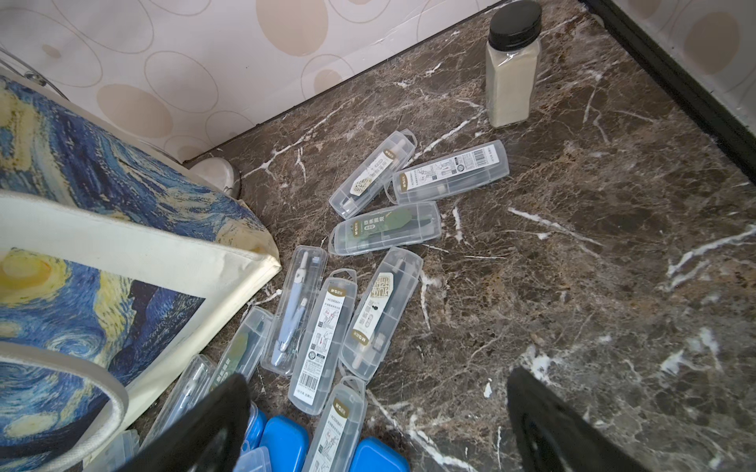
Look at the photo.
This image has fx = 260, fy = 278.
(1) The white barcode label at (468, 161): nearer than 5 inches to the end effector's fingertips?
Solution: Nope
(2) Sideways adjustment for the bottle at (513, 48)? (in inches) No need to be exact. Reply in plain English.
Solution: 5 inches to the right, roughly.
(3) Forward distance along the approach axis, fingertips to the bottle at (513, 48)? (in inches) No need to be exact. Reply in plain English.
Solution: 9 inches ahead.
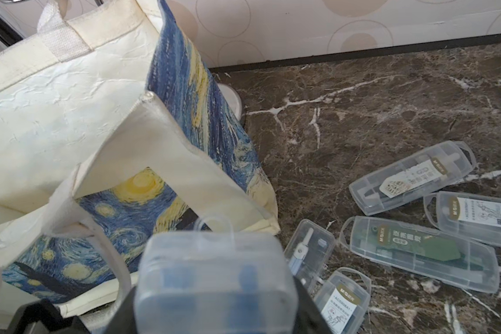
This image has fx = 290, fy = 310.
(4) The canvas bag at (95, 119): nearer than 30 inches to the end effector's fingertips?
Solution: Yep
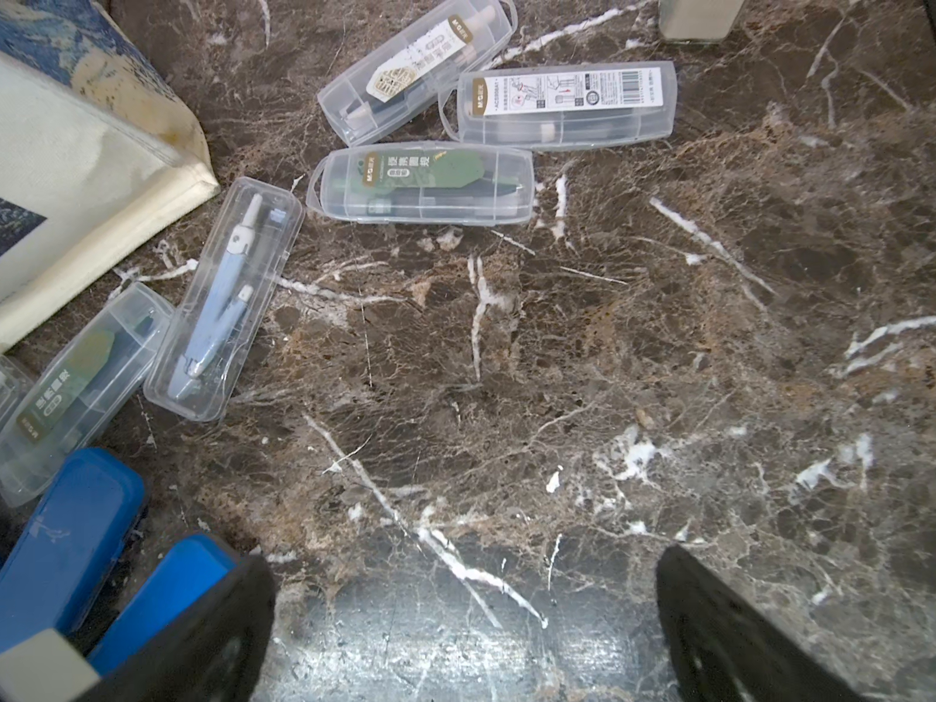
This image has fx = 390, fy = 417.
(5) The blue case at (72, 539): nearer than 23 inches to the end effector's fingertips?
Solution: Yep
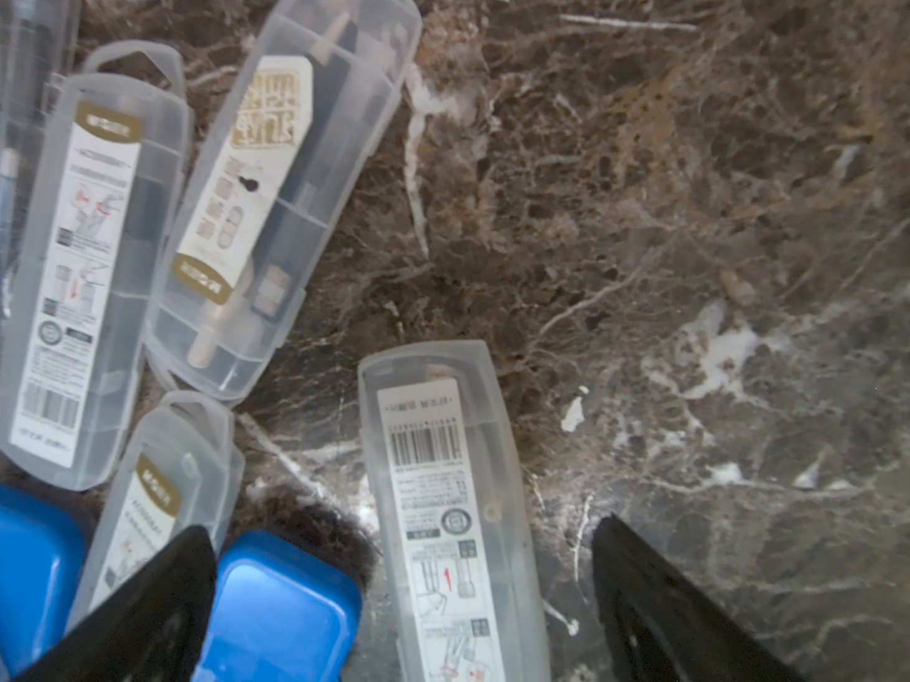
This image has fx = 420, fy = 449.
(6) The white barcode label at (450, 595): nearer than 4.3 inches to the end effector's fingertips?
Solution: Yep
